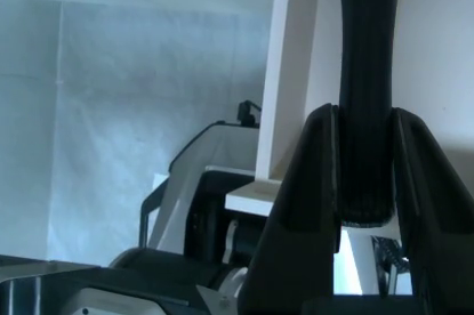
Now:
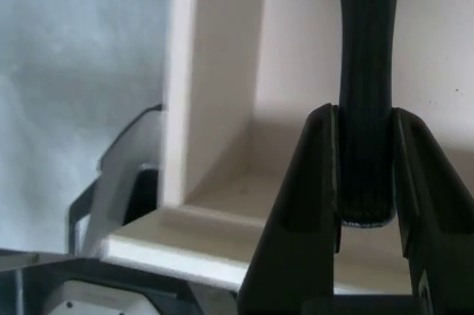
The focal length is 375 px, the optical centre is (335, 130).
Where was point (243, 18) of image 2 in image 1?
[301, 61]
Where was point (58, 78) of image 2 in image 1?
[124, 100]
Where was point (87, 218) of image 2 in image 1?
[157, 210]
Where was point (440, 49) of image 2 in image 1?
[433, 80]
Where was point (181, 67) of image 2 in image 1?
[270, 95]
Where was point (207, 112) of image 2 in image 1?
[281, 122]
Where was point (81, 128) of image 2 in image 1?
[141, 142]
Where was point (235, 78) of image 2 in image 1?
[295, 100]
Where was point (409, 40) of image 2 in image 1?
[411, 74]
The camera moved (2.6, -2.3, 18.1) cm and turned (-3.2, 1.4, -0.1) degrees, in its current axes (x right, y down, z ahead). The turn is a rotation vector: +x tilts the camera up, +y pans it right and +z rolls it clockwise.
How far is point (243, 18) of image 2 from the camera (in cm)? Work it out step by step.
Match in image 1: (301, 61)
Lens distortion: small
Corrected for the turn = (301, 61) rotated by (3.2, -1.4, 0.1) degrees = (291, 39)
Shift in x = 291 - 243 = 48 px
Pixels from centre = 291 - 335 = -44 px
Depth = (focal length × move right - pixels from centre × move ahead) / shift = (375 × 2.6 - (-44) × 18.1) / 48 = (975 - (-796.4)) / 48 = 1771.4 / 48 = 36.9 cm
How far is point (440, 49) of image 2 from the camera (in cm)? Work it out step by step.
Match in image 1: (433, 80)
Lens distortion: small
Corrected for the turn = (433, 80) rotated by (3.2, -1.4, 0.1) degrees = (424, 59)
Shift in x = 424 - 440 = -16 px
Pixels from centre = 424 - 335 = 89 px
Depth = (focal length × move right - pixels from centre × move ahead) / shift = (375 × 2.6 - 89 × 18.1) / (-16) = (975 - 1610.9) / (-16) = -635.9 / (-16) = 39.7 cm
